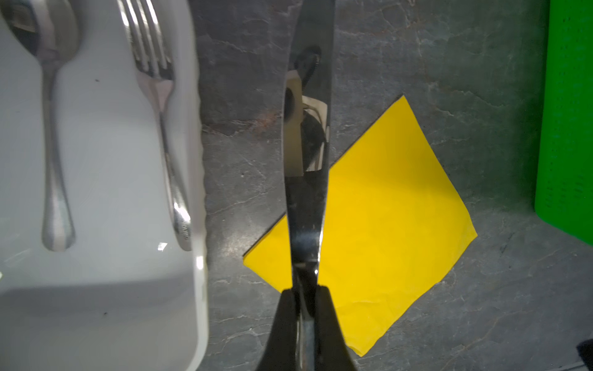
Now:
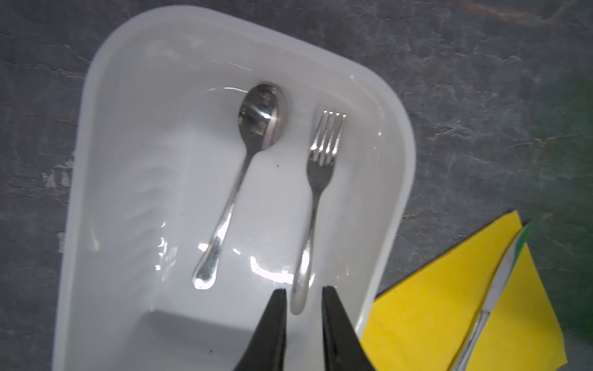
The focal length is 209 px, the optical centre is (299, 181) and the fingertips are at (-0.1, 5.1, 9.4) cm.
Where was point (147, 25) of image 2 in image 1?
out of view
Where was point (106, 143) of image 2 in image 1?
out of view
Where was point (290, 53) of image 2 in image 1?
out of view
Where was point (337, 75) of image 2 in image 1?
out of view
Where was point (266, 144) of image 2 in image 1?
[48, 45]
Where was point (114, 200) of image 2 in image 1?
out of view
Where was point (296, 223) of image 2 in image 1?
[151, 149]
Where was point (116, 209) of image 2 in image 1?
out of view
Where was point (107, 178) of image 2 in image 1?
out of view
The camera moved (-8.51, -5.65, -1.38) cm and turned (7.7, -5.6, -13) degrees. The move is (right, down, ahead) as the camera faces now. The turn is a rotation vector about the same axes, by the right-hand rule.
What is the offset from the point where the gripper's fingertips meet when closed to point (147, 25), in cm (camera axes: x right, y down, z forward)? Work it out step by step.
In image 1: out of view, so can't triangulate
Depth by eye ~ 9.3 cm
Right of the camera ~ -6.9 cm
Down from the camera ~ -6.5 cm
From the fingertips = (right, down, depth) - fingertips = (-6.9, -6.5, 9.3) - (-0.1, 5.1, 9.4) = (-6.8, -11.6, -0.1) cm
Is that point where the fingertips would close? no
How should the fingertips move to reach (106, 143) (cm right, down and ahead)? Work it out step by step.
In image 1: out of view, so can't triangulate
Depth by eye ~ 10.6 cm
Right of the camera ~ -9.9 cm
Down from the camera ~ -1.8 cm
From the fingertips = (right, down, depth) - fingertips = (-9.9, -1.8, 10.6) - (-0.1, 5.1, 9.4) = (-9.8, -6.9, 1.2) cm
Is that point where the fingertips would close? no
